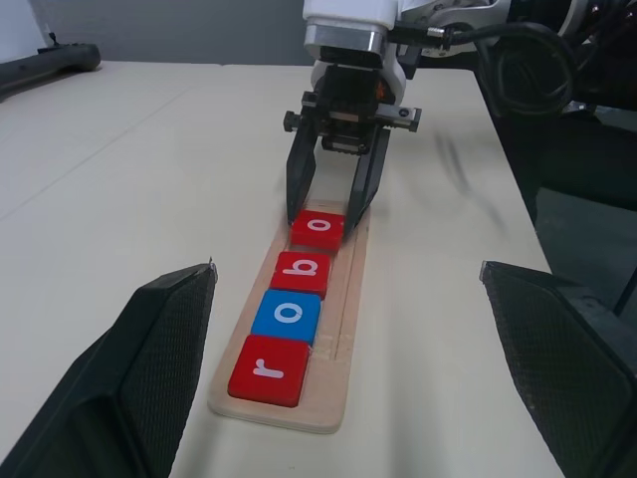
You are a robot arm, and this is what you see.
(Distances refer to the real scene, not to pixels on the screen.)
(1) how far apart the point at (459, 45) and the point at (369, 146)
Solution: approximately 3.1 inches
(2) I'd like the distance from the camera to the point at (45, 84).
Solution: approximately 23.3 inches
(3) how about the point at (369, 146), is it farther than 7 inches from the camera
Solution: yes
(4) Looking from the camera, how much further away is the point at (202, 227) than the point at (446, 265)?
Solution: approximately 1.4 inches
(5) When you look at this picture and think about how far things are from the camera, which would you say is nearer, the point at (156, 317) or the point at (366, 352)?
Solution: the point at (156, 317)
